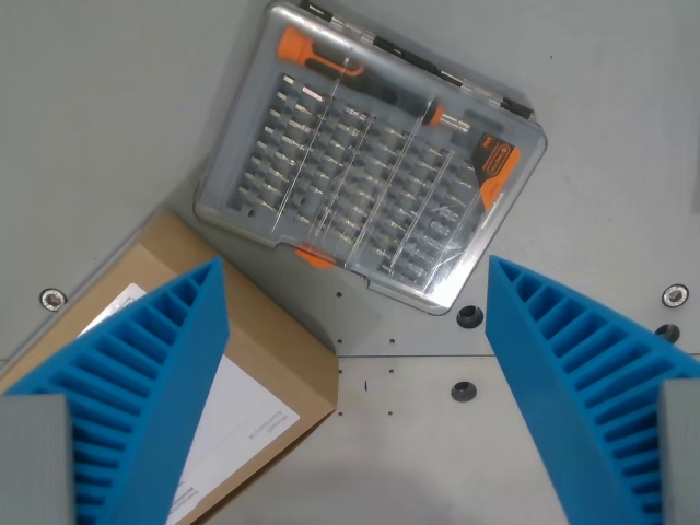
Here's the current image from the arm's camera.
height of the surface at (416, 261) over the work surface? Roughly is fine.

Around 2 centimetres.

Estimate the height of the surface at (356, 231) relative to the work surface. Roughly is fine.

Around 2 centimetres.

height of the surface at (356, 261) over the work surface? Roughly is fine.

Around 2 centimetres.

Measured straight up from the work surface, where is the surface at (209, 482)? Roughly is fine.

Around 6 centimetres.

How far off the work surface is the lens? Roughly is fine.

Around 39 centimetres.

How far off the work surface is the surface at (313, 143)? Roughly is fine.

Around 2 centimetres.

